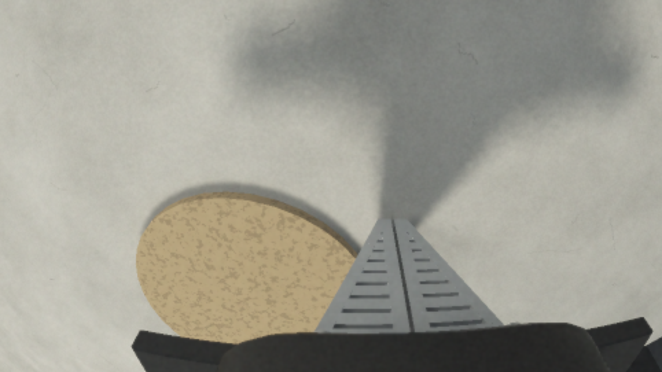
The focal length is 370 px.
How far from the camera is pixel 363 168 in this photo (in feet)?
0.363

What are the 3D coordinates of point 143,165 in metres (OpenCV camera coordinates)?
(-0.063, -0.006, 0.115)

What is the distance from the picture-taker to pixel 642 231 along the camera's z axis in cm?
11.7

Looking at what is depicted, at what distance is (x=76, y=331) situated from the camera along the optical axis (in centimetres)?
17.5

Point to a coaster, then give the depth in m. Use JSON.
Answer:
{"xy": [239, 266], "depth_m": 0.129}

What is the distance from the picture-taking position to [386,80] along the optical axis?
97 mm

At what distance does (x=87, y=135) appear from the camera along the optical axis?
0.364ft

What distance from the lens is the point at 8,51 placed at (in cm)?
9.6

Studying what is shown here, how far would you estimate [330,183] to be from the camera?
0.374 ft

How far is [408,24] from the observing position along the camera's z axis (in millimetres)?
89

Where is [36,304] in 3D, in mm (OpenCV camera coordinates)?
(-177, 72, 168)

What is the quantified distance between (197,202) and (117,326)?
0.108 meters
